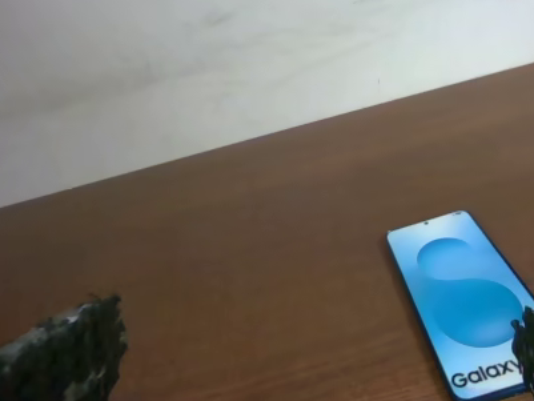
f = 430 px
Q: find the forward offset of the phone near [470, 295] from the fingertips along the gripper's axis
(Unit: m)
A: 0.161 m
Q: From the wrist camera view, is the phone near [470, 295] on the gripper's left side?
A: no
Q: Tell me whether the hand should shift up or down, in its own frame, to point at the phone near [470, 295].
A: down
